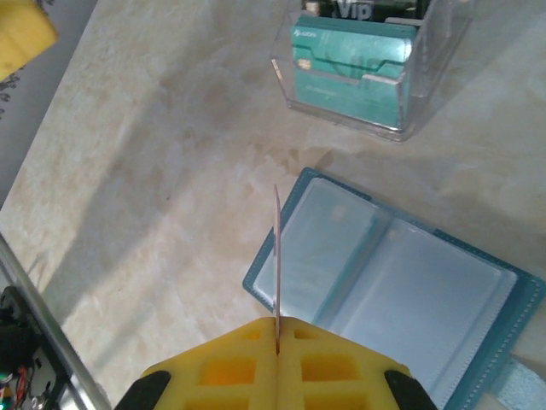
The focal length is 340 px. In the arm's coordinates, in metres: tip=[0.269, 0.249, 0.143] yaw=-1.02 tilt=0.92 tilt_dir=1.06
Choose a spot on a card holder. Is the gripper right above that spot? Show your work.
Card holder: pixel (402, 290)
Spot straight below the gripper: (390, 326)
Offset right in the image ≈ 0.009 m
Offset up in the image ≈ 0.019 m
Image right, in the arm's axes = (cos(yaw), sin(yaw)) = (cos(-1.02), sin(-1.02)) = (0.523, -0.852)
Image up, in the arm's axes = (-sin(yaw), cos(yaw)) = (0.852, 0.523)
Move = offset right × image right + offset up × image up = 0.009 × (0.523, -0.852) + 0.019 × (0.852, 0.523) = (0.021, 0.002) m
New position = tip + move = (0.269, 0.249) + (0.021, 0.002) = (0.290, 0.251) m
Distance to move = √(0.021² + 0.002²) = 0.021 m
Lined up (within 0.02 m)? 0.021 ≥ 0.02, so no
